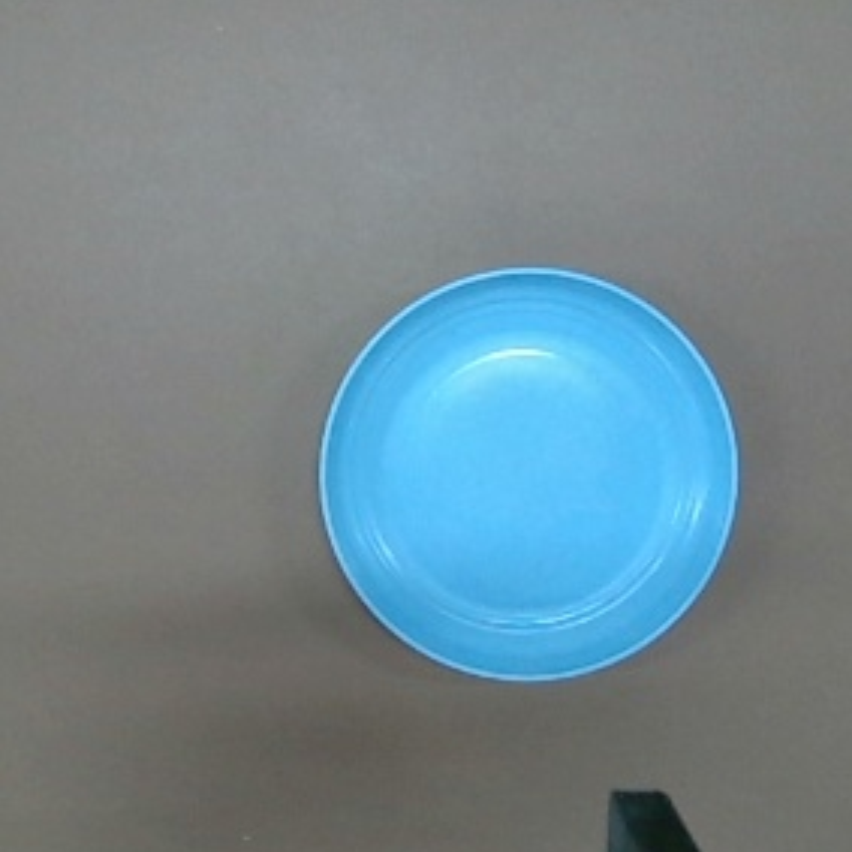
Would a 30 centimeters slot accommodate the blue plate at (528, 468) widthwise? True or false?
true
